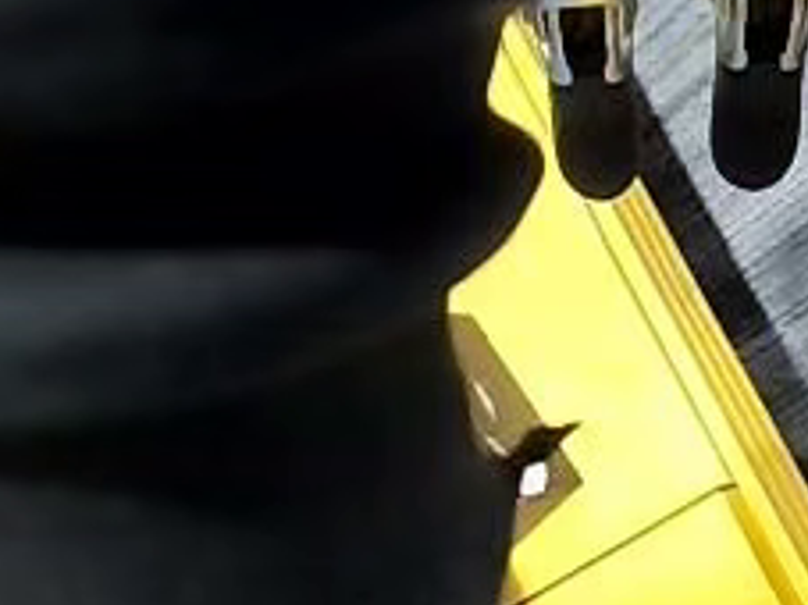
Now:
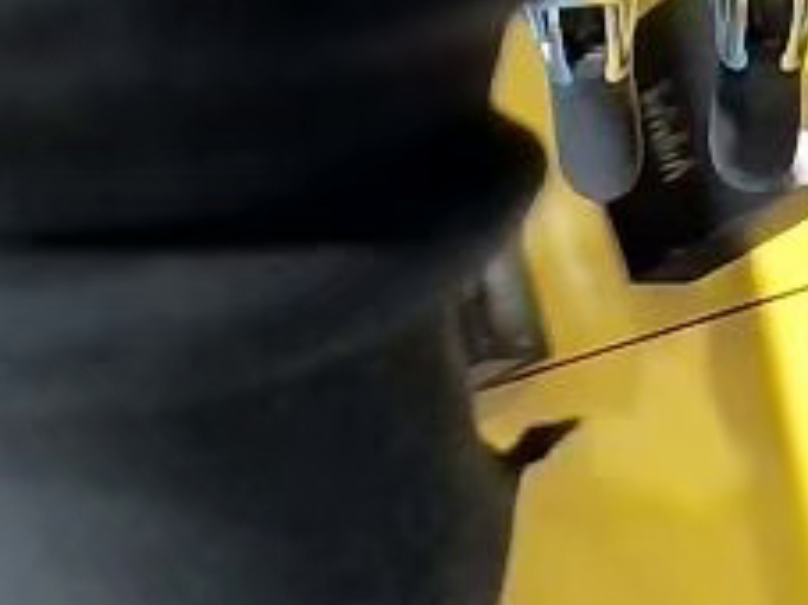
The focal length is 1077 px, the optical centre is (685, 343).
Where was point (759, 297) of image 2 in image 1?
[519, 604]
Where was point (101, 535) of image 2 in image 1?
on the gripper
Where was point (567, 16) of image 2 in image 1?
on the gripper
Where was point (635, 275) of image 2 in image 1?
out of view
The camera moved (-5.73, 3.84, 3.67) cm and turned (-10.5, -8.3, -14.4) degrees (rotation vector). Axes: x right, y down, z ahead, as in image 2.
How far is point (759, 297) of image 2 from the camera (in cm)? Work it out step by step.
Match in image 1: (519, 604)
Lens distortion: small
Corrected for the turn = (519, 604) rotated by (10.5, 8.3, 14.4) degrees = (644, 373)
Shift in x = 644 - 759 = -115 px
Pixels from centre = 644 - 685 = -41 px
Depth = (focal length * move right - pixels from centre * move ahead) / shift = (1077 * (-5.73) - (-41) * 3.67) / (-115) = (-6171.21 - (-150.47)) / (-115) = -6020.74 / (-115) = 52.4 cm
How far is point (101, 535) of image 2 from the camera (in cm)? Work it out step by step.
Match in image 1: it moves with the camera, so can't triangulate
Depth by eye ~ 6.2 cm
